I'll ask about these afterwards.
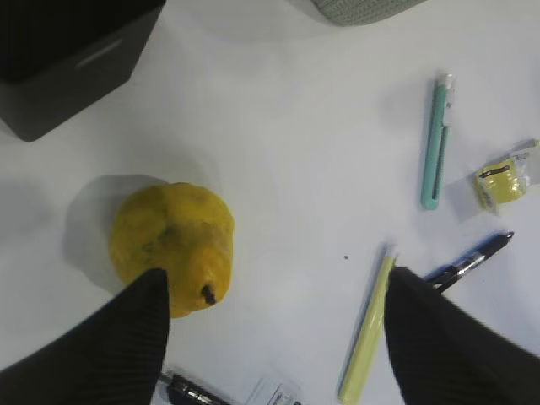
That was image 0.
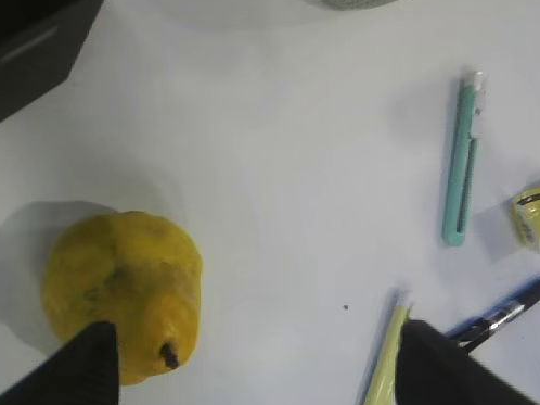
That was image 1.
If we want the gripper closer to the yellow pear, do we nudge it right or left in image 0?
Left
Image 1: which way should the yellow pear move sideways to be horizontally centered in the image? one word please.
Right
